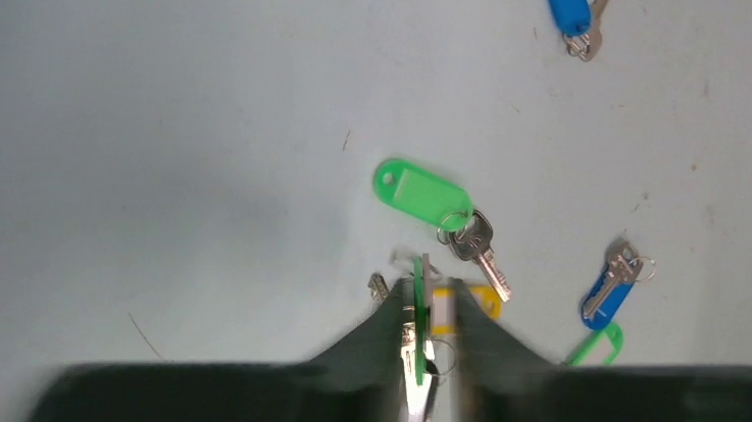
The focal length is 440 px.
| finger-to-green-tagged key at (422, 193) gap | 7.1 cm |
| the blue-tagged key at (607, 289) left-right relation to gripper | Right |
